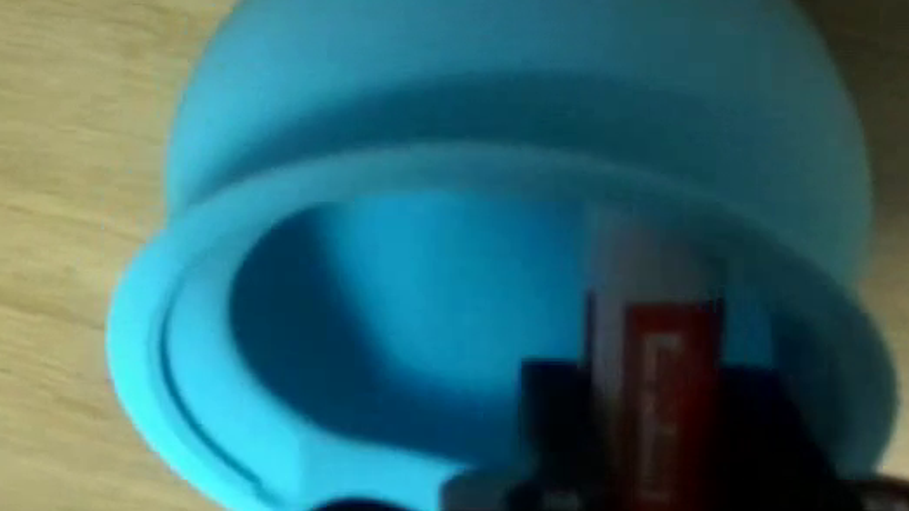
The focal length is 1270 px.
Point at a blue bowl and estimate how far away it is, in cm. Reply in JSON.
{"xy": [517, 59], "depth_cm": 13.7}
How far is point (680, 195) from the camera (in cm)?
13.2
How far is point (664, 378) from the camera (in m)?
0.153
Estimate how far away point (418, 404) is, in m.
0.202
